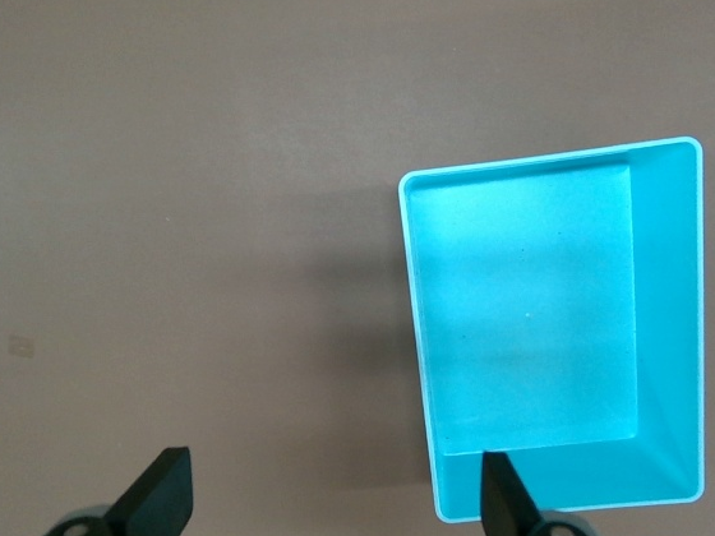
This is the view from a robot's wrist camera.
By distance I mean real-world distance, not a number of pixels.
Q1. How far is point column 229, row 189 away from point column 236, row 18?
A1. about 16.4 cm

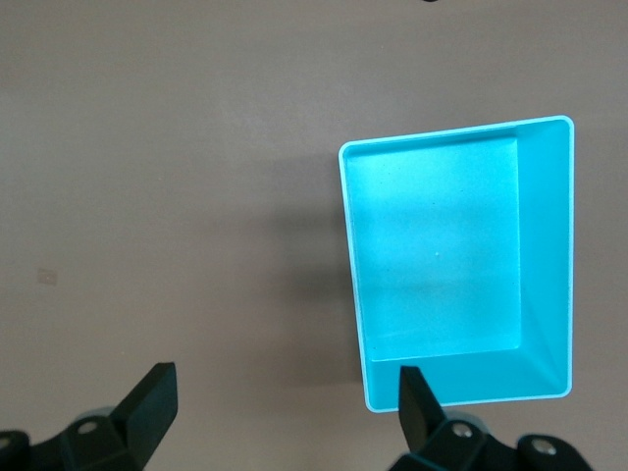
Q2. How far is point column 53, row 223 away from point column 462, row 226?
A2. about 56.5 cm

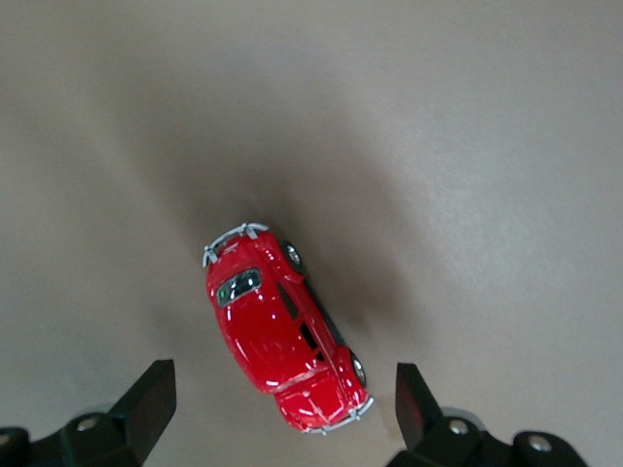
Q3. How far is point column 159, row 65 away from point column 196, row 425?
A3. about 19.8 cm

